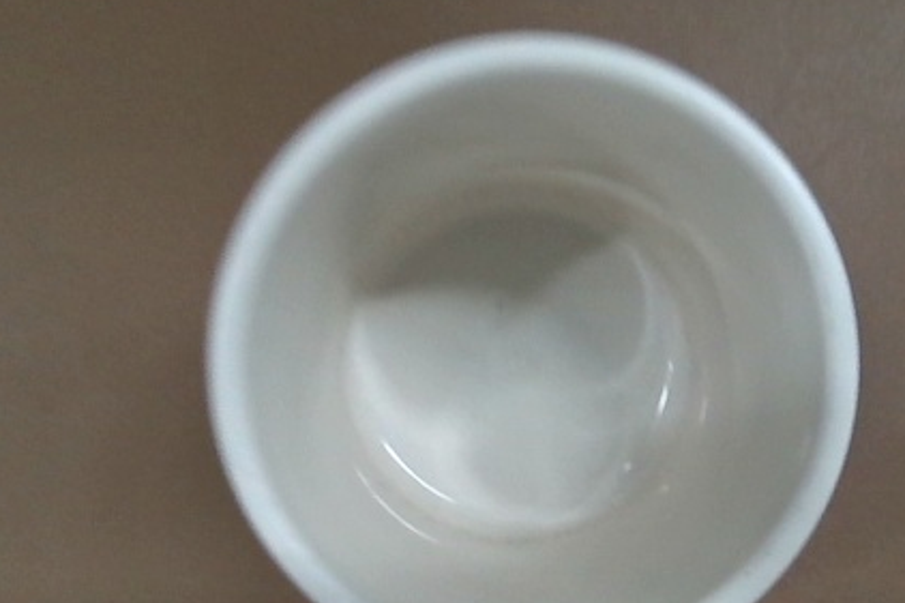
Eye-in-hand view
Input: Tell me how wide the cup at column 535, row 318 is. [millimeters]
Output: about 147 mm
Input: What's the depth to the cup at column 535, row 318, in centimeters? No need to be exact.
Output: about 21 cm
